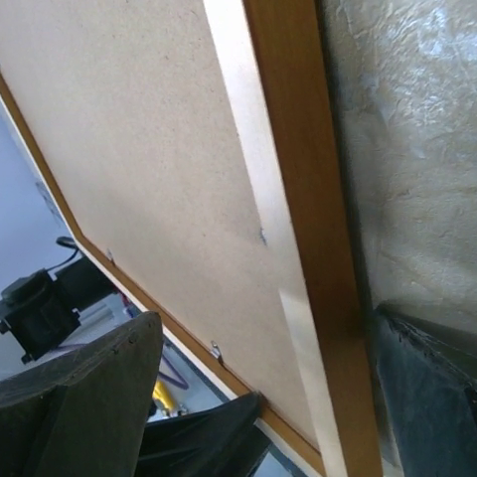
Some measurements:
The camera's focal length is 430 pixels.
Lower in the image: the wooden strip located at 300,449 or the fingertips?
The wooden strip located at 300,449 is lower in the image.
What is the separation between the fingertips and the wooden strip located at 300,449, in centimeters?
10.7 cm away.
